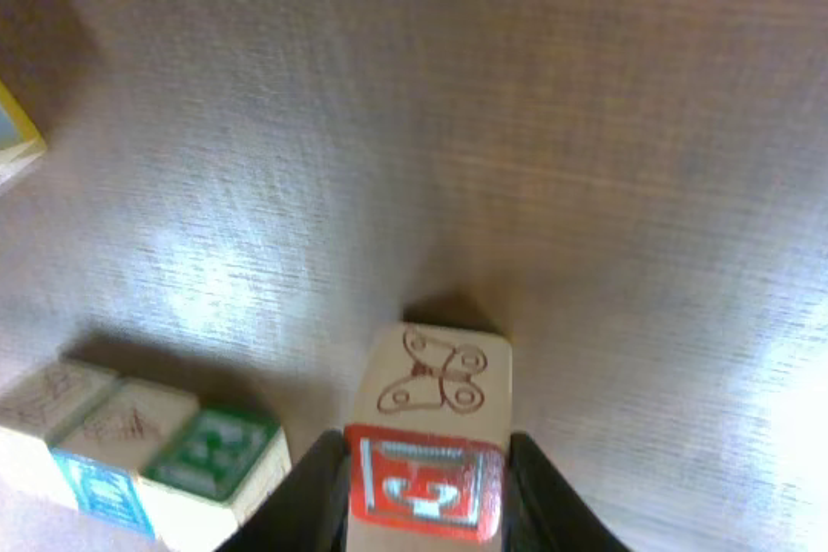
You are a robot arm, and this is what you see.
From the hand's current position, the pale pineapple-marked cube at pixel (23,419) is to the left.
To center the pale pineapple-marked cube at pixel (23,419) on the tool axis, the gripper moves 0.121 metres left and 0.030 metres down.
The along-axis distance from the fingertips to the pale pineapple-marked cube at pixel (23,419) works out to 0.044 metres.
